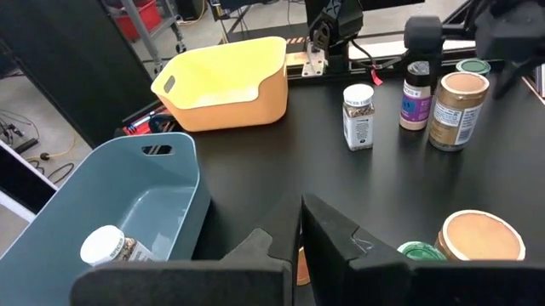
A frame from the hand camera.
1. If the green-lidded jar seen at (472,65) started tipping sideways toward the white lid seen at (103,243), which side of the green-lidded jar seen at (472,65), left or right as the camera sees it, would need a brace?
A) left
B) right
A
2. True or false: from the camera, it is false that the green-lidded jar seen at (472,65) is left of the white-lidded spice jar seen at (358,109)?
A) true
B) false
A
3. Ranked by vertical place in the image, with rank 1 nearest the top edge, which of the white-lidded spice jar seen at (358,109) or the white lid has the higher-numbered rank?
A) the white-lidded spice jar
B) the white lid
B
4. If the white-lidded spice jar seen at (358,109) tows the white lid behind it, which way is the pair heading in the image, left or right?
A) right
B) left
A
